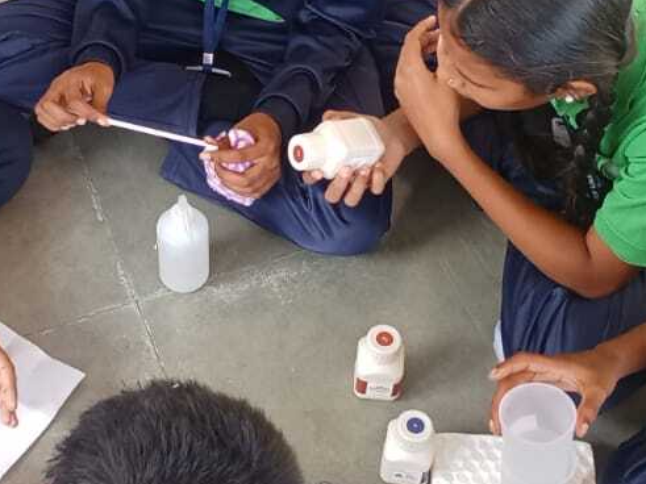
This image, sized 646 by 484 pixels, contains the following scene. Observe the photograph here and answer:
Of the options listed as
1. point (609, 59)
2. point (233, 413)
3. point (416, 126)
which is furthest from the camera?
point (416, 126)

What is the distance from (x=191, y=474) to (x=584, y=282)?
0.87 m

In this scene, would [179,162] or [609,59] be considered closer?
[609,59]

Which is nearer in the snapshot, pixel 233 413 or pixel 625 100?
pixel 233 413

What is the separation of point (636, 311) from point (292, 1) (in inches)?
29.7

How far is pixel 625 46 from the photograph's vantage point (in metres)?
1.41

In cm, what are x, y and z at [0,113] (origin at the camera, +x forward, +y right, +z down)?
(192, -55, -22)

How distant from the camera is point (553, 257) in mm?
1694

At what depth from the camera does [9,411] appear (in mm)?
1635

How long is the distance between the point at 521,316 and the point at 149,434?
2.93 feet

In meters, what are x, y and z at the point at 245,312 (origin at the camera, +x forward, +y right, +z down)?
(1.86, -0.13, 0.12)

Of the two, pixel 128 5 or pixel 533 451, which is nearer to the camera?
pixel 533 451

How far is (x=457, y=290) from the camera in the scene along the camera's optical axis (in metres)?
1.93

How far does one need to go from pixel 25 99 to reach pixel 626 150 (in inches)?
40.3

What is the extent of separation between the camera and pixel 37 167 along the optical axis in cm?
200

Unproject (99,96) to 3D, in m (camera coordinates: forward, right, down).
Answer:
(1.83, -0.37, -0.24)

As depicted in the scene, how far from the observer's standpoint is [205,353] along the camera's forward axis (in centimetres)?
181

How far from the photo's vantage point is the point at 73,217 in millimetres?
1950

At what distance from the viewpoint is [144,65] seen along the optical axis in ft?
6.35

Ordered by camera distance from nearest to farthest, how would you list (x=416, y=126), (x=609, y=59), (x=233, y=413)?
(x=233, y=413) → (x=609, y=59) → (x=416, y=126)

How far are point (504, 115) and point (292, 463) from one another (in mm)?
983

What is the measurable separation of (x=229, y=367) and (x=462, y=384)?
1.22 feet

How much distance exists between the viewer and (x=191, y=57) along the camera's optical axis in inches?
80.3
